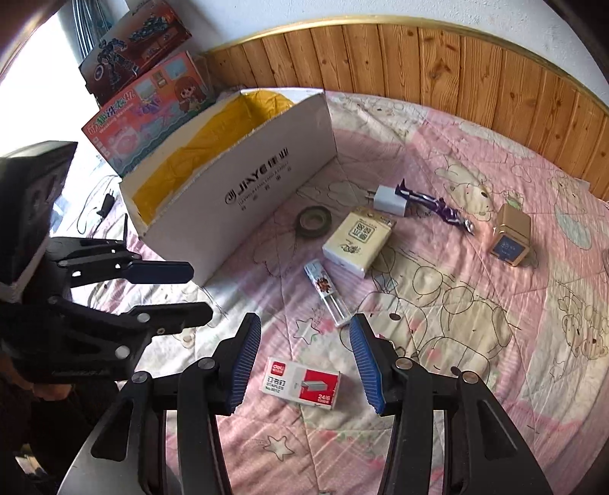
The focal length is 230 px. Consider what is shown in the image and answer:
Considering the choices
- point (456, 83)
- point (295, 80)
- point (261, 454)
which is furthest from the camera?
point (295, 80)

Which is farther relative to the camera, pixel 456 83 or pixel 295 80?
pixel 295 80

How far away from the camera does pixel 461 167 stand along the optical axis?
29.3cm

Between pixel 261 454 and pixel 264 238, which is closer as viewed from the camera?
pixel 261 454

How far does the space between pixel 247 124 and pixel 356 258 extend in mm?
393

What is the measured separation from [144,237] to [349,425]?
10.43 inches

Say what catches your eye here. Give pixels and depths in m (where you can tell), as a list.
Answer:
- tape roll (314,222): 0.298 m
- small clear case (327,293)
- white charger (390,200): 0.270 m
- cream box (358,242): 0.243 m
- gold cube (510,238)

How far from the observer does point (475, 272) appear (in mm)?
214

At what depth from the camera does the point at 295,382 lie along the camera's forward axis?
0.190 meters

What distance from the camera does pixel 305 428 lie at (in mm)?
178

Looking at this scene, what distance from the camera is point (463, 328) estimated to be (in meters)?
0.190

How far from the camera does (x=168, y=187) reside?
38.2 cm

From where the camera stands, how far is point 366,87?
18.25 inches

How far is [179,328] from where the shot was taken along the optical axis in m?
0.119

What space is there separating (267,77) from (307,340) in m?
0.774

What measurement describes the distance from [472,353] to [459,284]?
77 mm

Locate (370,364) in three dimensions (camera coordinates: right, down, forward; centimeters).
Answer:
(2.6, 4.1, 8.1)

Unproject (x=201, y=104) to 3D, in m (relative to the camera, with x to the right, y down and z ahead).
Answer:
(-0.411, -0.609, 0.719)
